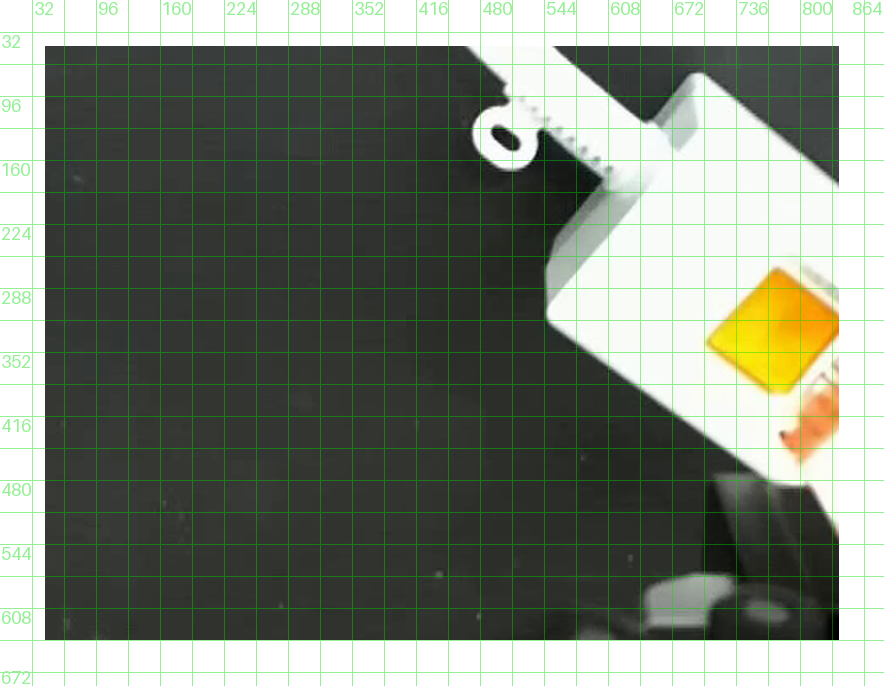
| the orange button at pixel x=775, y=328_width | 19 mm. |
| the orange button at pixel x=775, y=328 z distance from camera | 239 mm. |
